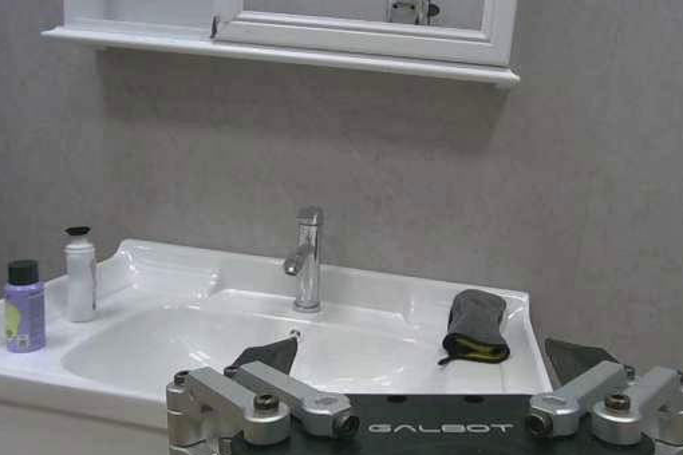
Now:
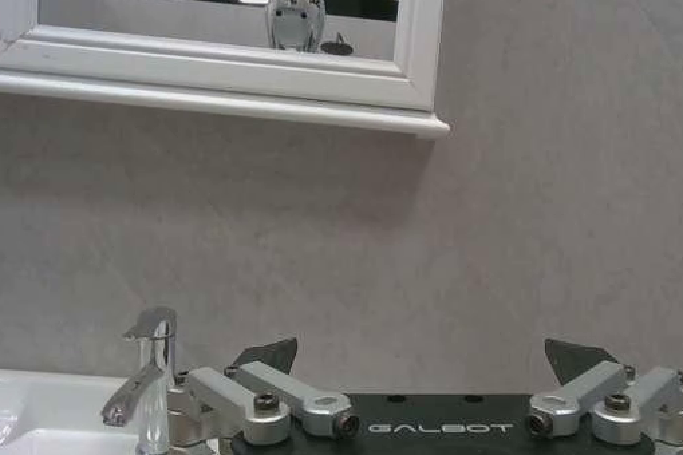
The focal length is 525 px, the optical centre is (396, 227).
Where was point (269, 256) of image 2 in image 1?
[385, 174]
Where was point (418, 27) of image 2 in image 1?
[499, 5]
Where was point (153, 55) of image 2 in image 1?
[316, 29]
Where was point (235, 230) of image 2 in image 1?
[361, 155]
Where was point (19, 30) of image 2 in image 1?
[232, 14]
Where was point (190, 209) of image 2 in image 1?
[330, 139]
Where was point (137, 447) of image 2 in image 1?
[294, 302]
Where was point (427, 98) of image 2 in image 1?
[505, 57]
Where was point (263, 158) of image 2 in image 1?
[382, 102]
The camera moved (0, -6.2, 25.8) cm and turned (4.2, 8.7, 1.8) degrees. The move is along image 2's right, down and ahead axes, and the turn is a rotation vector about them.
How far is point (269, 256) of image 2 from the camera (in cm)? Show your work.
Same point in image 1: (385, 174)
Lens distortion: small
Corrected for the turn = (385, 174) rotated by (-4.2, -8.7, -1.8) degrees = (304, 214)
Shift in y = 214 − 256 = -42 px
Pixels from centre = 214 − 227 = -13 px
Depth = (focal length × move down − pixels from centre × move ahead) ÷ shift = (525 × (-6.2) − (-13) × 25.8) ÷ (-42) = (-3255 − (-335.4)) ÷ (-42) = -2919.6 ÷ (-42) = 69.5 cm
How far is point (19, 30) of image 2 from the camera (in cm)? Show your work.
Same point in image 1: (232, 14)
Lens distortion: small
Corrected for the turn = (232, 14) rotated by (-4.2, -8.7, -1.8) degrees = (139, 53)
Shift in x = 139 − 19 = 120 px
Pixels from centre = 139 − 396 = -257 px
Depth = (focal length × move right − pixels from centre × move ahead) ÷ shift = (525 × 0 − (-257) × 25.8) ÷ 120 = (0 − (-6630.6)) ÷ 120 = 6630.6 ÷ 120 = 55.3 cm
